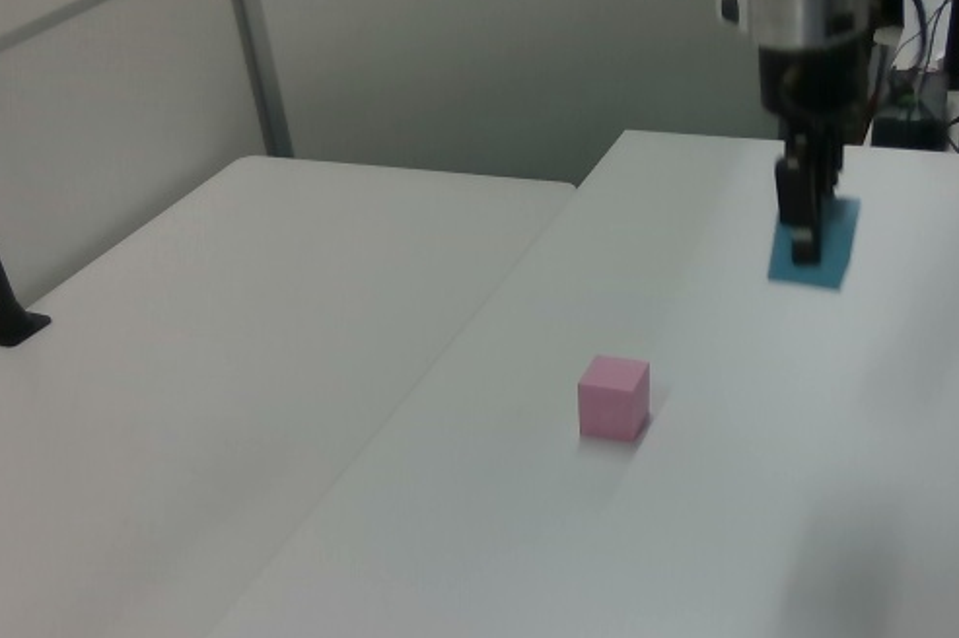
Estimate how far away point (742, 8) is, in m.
0.903
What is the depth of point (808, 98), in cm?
88.8
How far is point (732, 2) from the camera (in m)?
0.923
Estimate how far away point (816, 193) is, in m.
0.933
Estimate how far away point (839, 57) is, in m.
0.874
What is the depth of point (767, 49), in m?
0.915
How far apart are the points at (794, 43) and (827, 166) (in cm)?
10.6
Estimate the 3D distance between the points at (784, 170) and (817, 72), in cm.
7.3
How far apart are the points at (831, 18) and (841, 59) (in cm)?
3.6
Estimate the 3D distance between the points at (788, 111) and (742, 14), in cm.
8.4
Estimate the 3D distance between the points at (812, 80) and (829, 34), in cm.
3.6
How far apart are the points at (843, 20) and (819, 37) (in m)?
0.020
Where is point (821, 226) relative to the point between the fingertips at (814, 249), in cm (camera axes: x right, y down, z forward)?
1.0, -2.2, 1.5
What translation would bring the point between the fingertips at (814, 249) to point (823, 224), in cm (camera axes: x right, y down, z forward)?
1.1, -2.4, 1.3
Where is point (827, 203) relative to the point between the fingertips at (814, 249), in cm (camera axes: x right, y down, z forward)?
1.2, -3.9, 0.1
